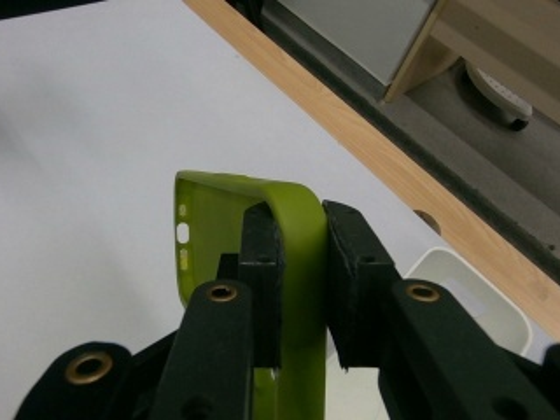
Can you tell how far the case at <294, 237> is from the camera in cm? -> 9
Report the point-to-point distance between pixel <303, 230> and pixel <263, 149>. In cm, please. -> 39
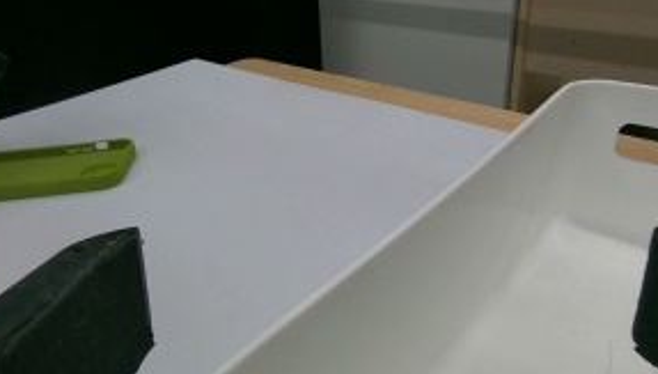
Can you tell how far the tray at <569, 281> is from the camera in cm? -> 27
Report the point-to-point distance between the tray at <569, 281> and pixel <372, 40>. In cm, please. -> 162
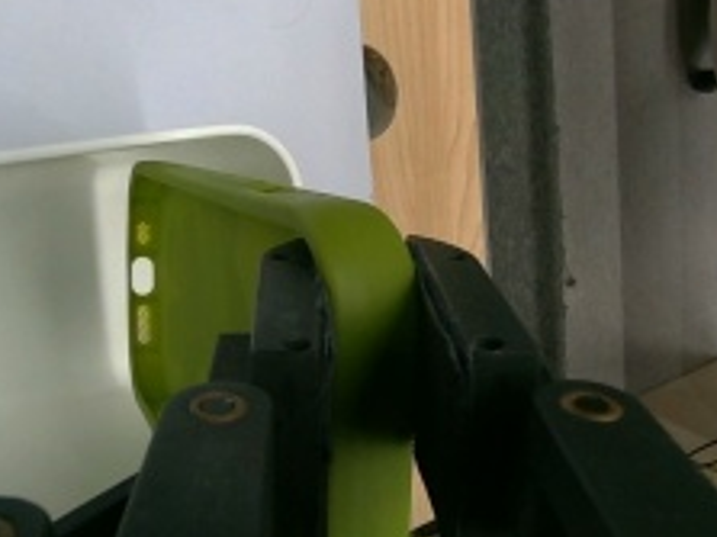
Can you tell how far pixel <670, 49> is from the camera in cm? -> 169
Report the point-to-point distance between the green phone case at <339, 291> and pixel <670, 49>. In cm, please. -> 183
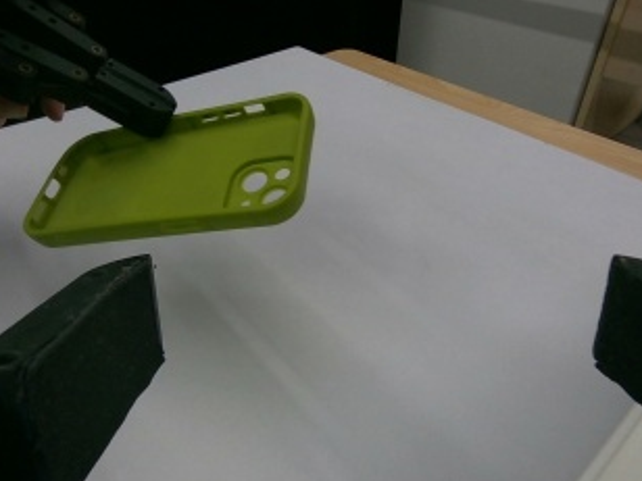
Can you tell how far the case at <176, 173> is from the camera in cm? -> 24
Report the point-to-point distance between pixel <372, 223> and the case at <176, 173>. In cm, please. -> 16
